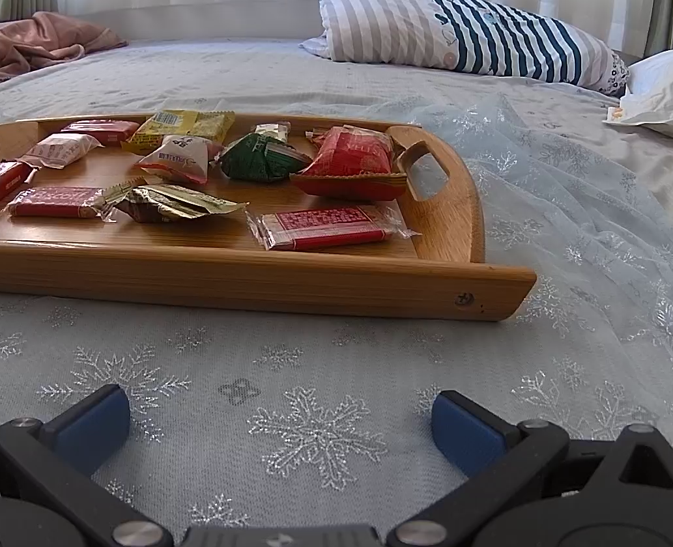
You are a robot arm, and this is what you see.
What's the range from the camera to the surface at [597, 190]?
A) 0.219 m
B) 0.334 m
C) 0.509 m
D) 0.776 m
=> B
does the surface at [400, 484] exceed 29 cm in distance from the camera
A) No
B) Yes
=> A
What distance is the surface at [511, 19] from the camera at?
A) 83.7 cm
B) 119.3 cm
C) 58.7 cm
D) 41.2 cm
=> B
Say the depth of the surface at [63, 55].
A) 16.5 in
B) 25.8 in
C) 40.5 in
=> C
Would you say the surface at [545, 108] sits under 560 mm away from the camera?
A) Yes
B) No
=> B
